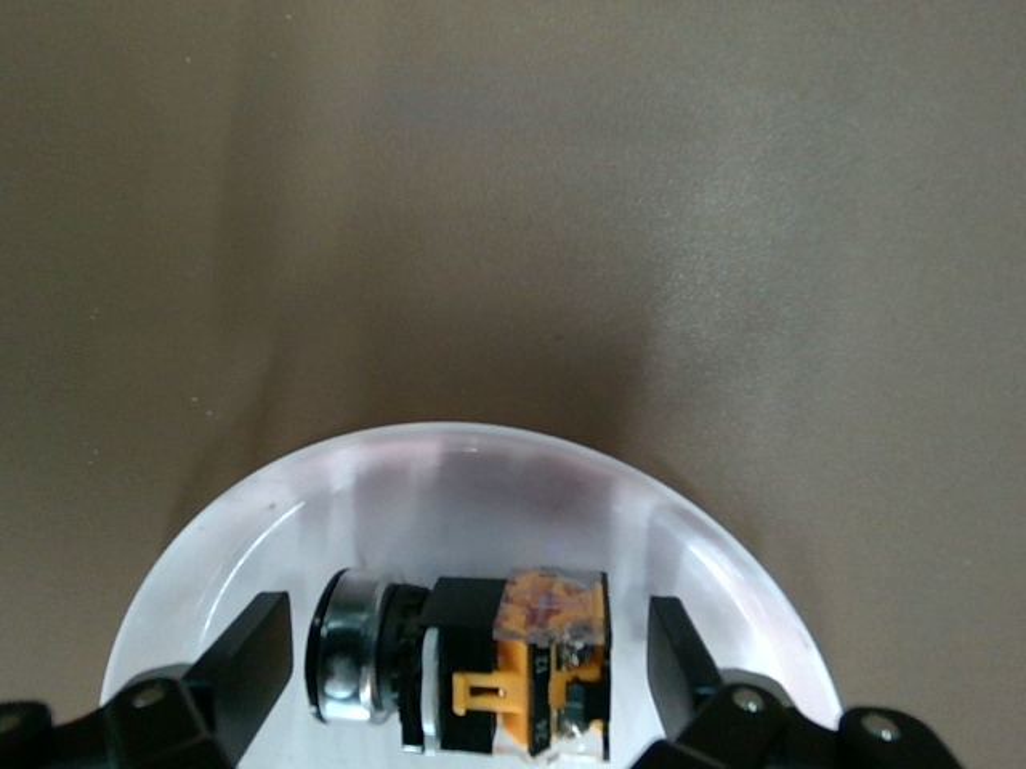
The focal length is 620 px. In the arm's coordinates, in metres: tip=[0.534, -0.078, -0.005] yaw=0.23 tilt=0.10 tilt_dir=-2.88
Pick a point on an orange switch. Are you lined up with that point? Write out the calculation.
Orange switch: pixel (529, 664)
Where the gripper would land: (475, 612)
Gap right in the image ≈ 0.017 m
Gap up in the image ≈ 0.006 m (measured parallel to the ground, though from here the point appears below the landing spot)
Image right, in the arm's axes = (cos(yaw), sin(yaw)) = (cos(0.23), sin(0.23)) = (0.974, 0.228)
Image up, in the arm's axes = (-sin(yaw), cos(yaw)) = (-0.228, 0.974)
Move = gap right × image right + gap up × image up = 0.017 × (0.974, 0.228) + 0.006 × (-0.228, 0.974) = (0.015, 0.010) m
Target = tip + move = (0.534, -0.078) + (0.015, 0.010) = (0.549, -0.068) m
Distance to move = √(0.015² + 0.010²) = 0.018 m
Lined up (within 0.02 m)? 0.018 < 0.02, so yes
